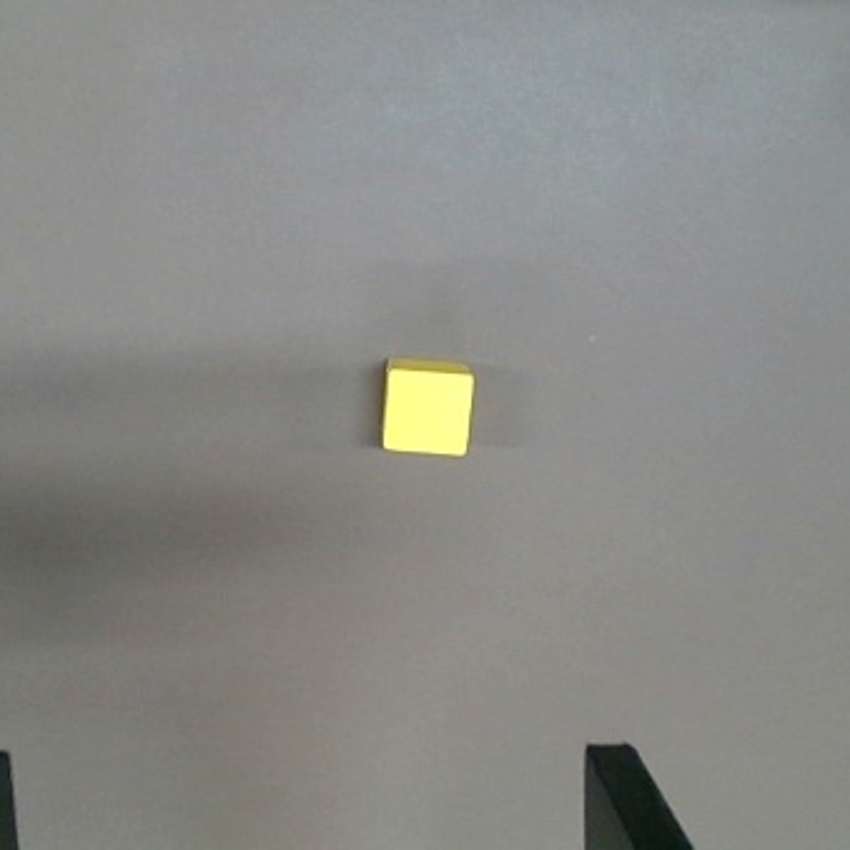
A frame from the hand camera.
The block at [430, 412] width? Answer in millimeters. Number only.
53
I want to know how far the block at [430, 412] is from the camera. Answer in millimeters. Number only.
570
